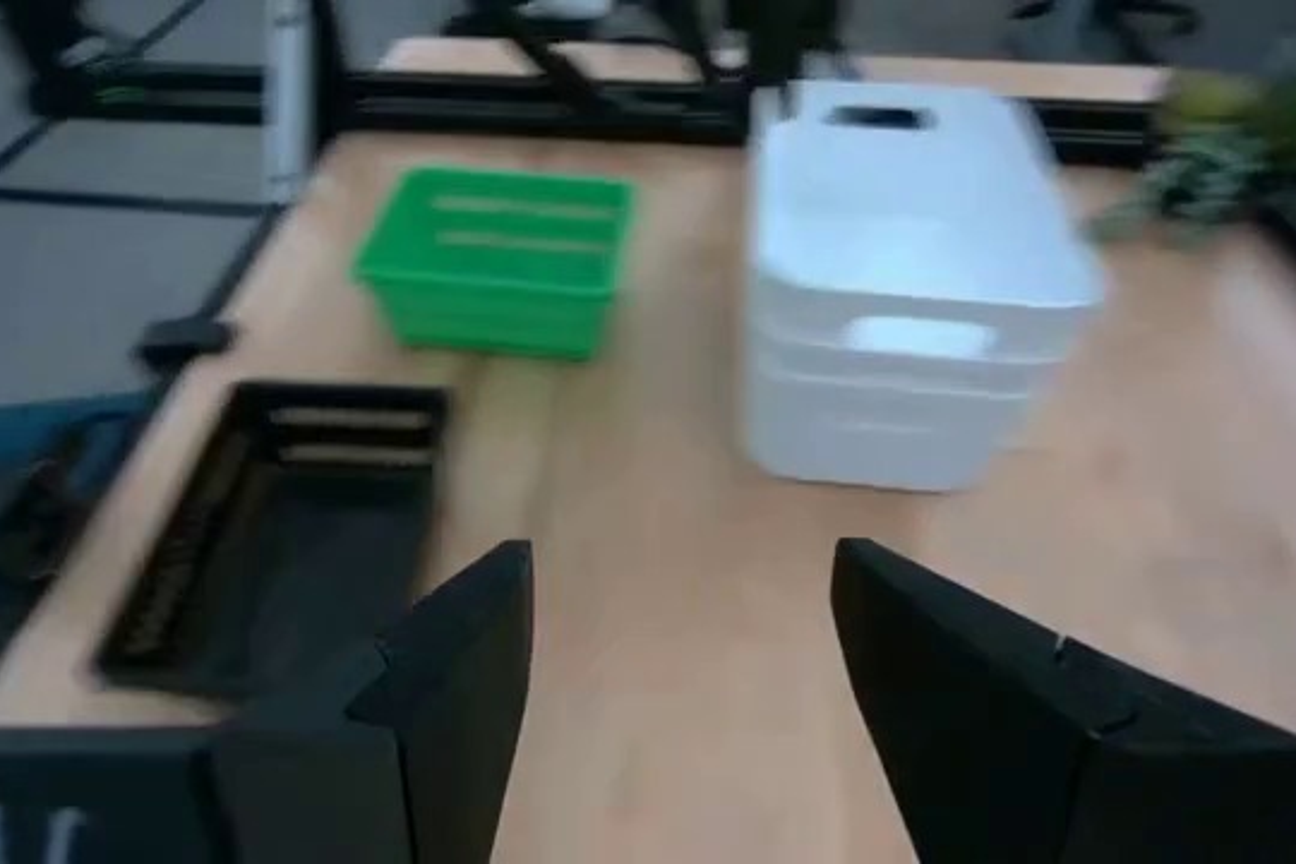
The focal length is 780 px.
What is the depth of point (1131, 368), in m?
0.455
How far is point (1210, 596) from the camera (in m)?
0.359
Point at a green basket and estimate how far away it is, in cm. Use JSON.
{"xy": [495, 255], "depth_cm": 51.9}
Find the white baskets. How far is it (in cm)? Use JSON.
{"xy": [910, 274], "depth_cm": 31.4}
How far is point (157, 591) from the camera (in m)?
0.313
